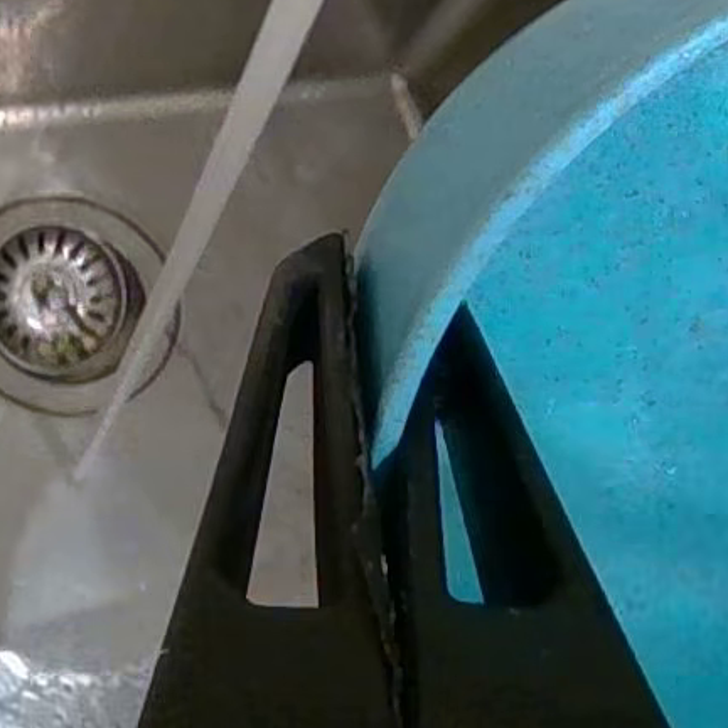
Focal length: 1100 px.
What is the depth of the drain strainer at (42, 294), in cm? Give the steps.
Real size ≈ 10.9 cm
Edge pixels: (4, 392), (81, 200)
Size in the image = √((81 − 4)² + (392 − 200)²) = 207 px
Depth = focal length × real size ÷ size in the image = 1100 × 10.9 ÷ 207 = 57.9 cm
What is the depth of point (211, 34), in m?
0.55
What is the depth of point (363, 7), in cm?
56.2
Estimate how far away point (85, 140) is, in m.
0.58
